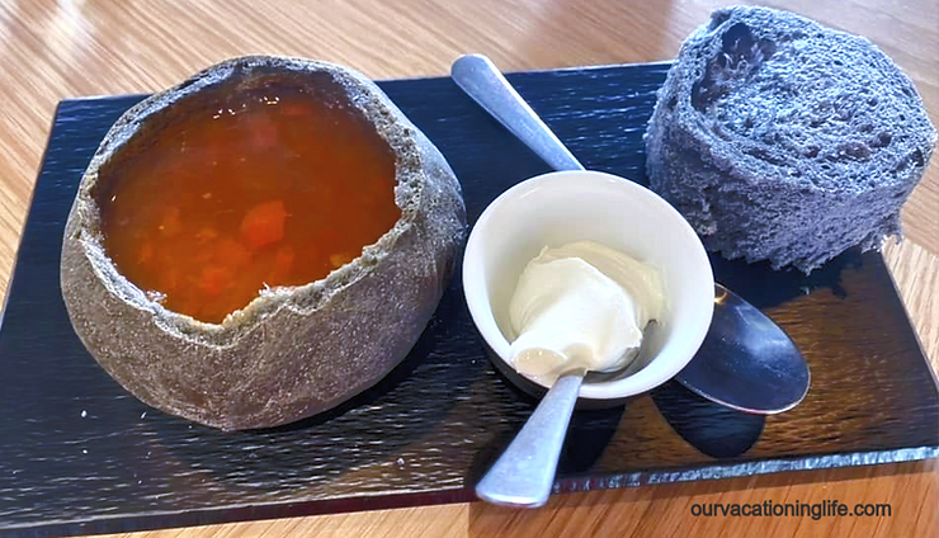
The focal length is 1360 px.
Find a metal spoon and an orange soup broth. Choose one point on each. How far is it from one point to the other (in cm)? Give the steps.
Metal spoon: pixel (713, 371), depth ≈ 48.5 cm
Orange soup broth: pixel (248, 201), depth ≈ 47.1 cm
Offset across the image ≈ 17.4 cm
Depth offset = 48.5 - 47.1 = 1.4 cm
Distance = √(offset across the image² + depth offset²) = √(17.4² + 1.4²) = 17.5 cm
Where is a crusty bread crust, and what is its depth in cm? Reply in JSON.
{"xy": [282, 320], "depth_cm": 43.1}
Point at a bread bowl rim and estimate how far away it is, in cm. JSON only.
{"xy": [273, 295], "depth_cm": 43.3}
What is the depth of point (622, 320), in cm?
44.7
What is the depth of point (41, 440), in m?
0.47
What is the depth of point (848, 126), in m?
0.49
